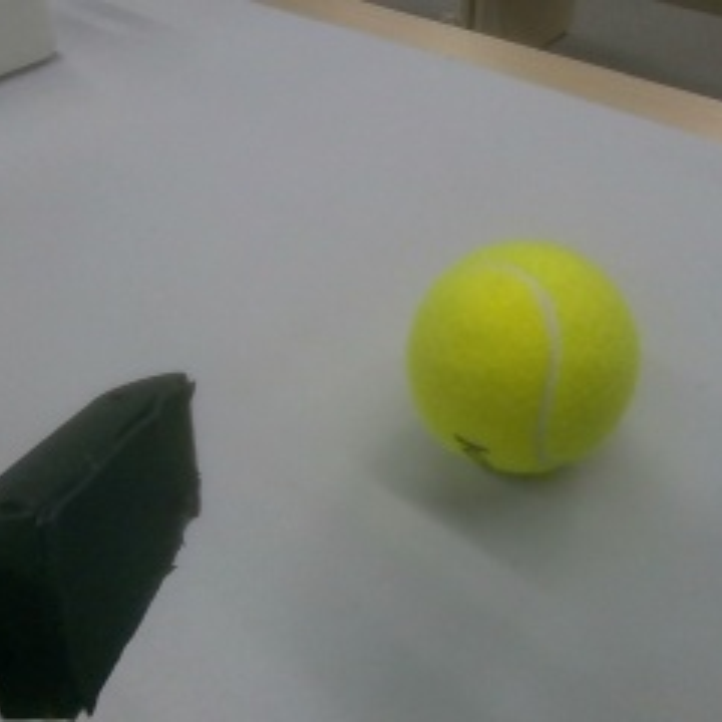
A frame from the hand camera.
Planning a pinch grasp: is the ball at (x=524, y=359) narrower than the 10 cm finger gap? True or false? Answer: true
